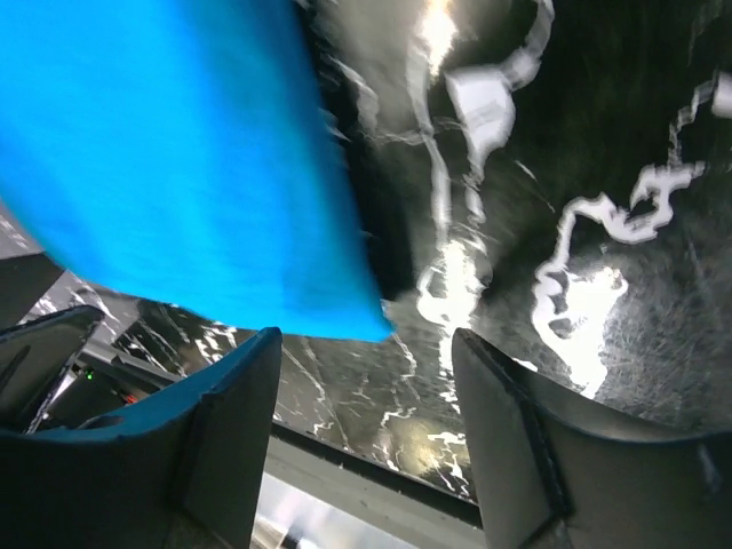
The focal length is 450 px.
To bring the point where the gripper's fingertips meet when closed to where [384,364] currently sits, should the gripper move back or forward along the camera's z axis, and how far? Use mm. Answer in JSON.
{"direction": "forward", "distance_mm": 58}

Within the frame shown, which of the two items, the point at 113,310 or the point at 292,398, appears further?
the point at 113,310

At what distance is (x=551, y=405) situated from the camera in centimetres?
8.2

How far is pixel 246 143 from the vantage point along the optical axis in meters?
0.11

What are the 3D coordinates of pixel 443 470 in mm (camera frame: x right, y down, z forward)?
(43, 113, 264)

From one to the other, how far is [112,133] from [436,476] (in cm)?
24.7

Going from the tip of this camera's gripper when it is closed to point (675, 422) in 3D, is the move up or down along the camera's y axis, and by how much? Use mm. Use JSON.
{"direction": "down", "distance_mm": 28}

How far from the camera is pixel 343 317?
0.507ft

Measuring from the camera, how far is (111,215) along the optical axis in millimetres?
177

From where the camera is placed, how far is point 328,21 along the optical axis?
105 millimetres

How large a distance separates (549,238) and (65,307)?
431 mm

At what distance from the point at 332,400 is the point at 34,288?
0.21m

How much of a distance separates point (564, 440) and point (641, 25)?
0.240 ft

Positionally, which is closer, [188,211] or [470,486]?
[188,211]

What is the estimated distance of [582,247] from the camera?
0.381 ft

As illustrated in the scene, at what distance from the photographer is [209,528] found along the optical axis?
0.272 feet

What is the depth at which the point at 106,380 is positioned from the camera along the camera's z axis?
486 millimetres

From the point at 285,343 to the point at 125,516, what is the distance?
0.594 ft

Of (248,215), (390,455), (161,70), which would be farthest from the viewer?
(390,455)

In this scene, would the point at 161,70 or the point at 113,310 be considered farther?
the point at 113,310

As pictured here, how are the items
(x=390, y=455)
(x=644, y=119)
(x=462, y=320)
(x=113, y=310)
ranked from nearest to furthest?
(x=644, y=119)
(x=462, y=320)
(x=390, y=455)
(x=113, y=310)

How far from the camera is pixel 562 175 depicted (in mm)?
105

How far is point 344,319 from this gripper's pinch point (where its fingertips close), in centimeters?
1.1

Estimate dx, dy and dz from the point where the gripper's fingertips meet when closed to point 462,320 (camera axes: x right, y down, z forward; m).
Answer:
(0.034, -0.005, 0.010)

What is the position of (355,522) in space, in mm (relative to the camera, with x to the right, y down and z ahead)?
(-16, 246, 450)

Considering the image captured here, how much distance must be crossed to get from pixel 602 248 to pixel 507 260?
0.03 m

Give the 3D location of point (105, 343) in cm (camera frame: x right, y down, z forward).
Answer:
(-25.6, 6.2, 42.9)
